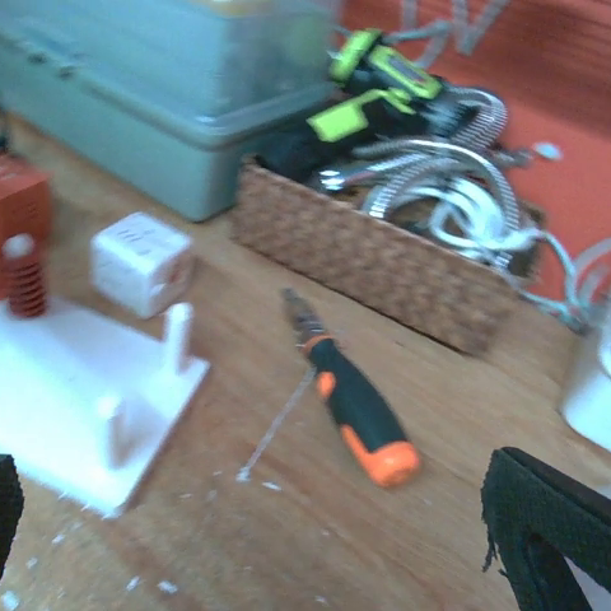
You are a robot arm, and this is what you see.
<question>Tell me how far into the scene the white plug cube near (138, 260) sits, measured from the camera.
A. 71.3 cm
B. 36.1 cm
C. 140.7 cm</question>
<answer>B</answer>
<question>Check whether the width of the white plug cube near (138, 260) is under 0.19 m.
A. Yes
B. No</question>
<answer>A</answer>
